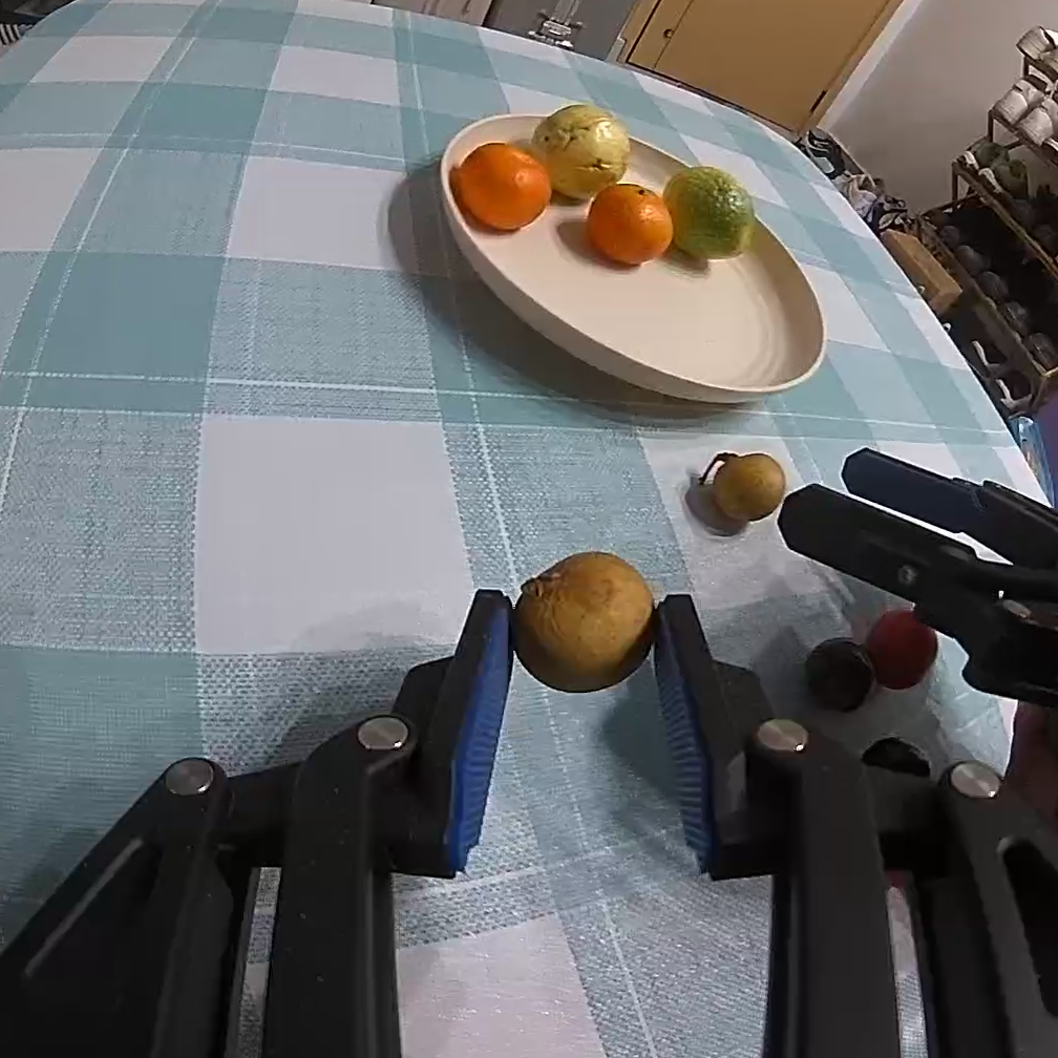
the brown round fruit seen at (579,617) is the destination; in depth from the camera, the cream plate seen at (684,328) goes closer
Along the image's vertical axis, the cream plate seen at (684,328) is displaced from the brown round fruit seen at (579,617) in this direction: up.
